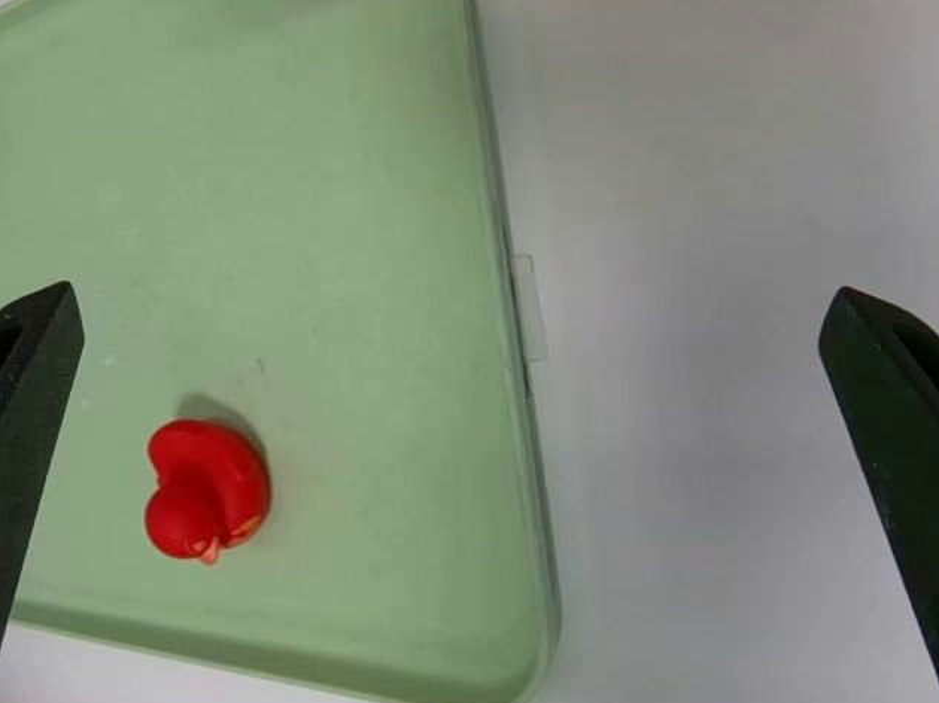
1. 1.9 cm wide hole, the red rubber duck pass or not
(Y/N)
N
